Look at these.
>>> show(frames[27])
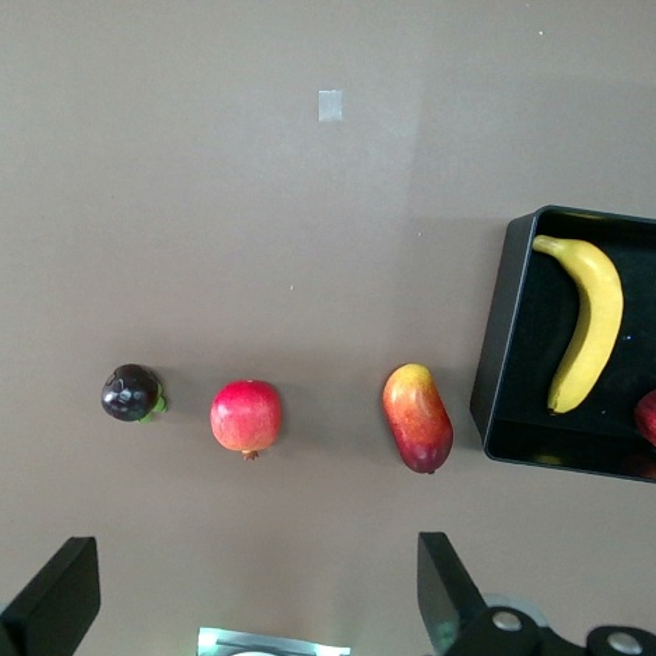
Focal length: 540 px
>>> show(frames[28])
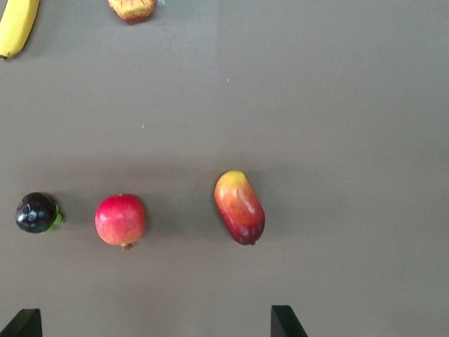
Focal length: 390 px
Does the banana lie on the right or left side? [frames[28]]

left

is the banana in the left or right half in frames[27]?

right

